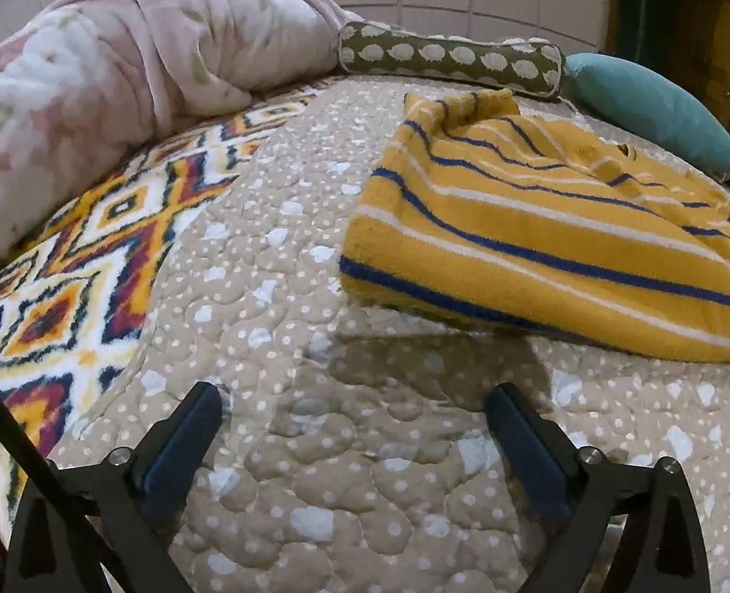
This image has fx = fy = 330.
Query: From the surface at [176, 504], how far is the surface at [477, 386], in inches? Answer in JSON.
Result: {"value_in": 3.9}
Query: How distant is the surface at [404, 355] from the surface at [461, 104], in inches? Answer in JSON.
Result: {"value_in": 6.4}
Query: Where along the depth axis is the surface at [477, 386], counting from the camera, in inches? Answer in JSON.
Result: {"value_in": 4.1}
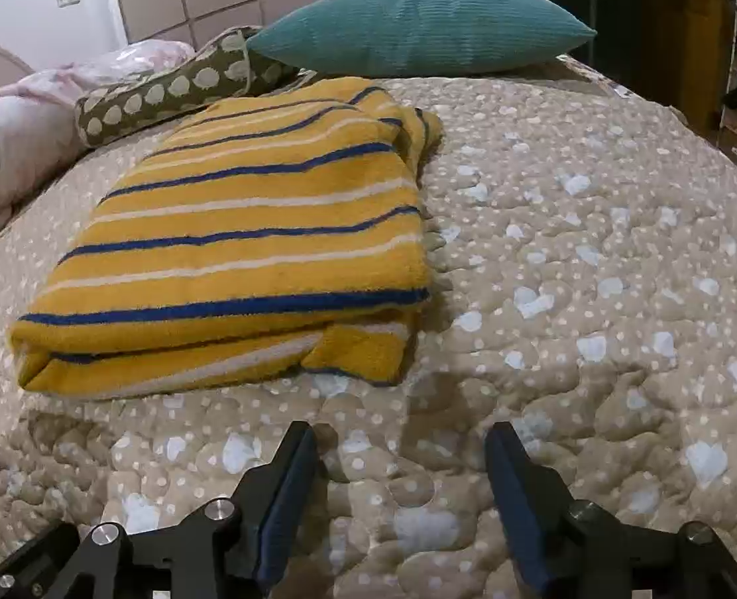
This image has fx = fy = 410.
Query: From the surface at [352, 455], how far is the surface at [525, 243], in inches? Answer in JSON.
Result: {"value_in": 5.0}
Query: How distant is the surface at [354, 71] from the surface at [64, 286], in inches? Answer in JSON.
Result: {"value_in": 17.5}
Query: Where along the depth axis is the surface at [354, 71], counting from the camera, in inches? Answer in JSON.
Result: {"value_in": 18.5}
